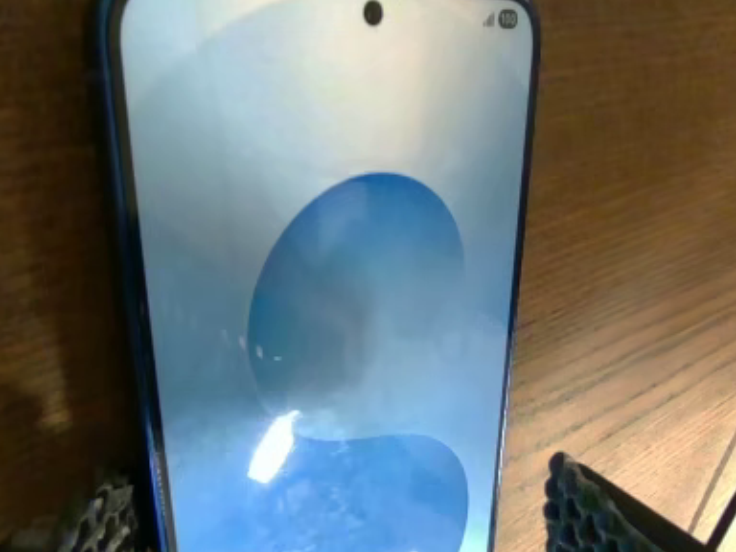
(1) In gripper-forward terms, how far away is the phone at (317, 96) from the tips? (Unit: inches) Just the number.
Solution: 0.7
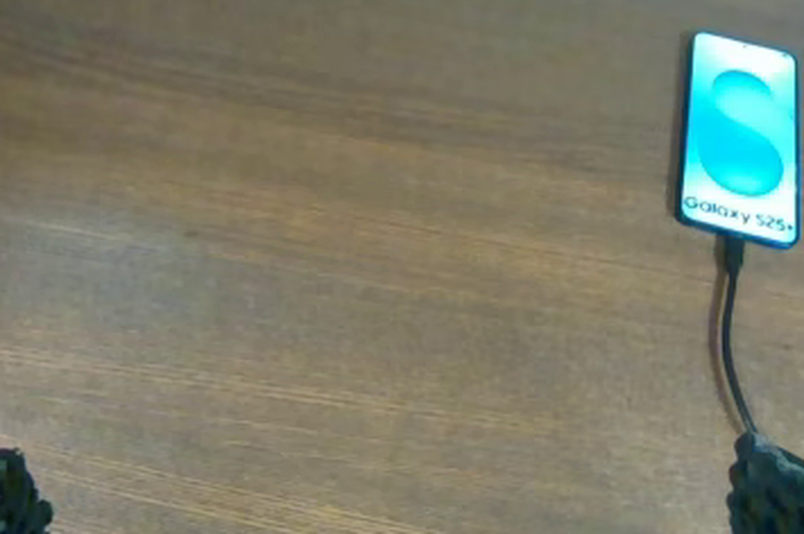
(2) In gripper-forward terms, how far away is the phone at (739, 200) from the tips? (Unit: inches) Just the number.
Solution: 13.7
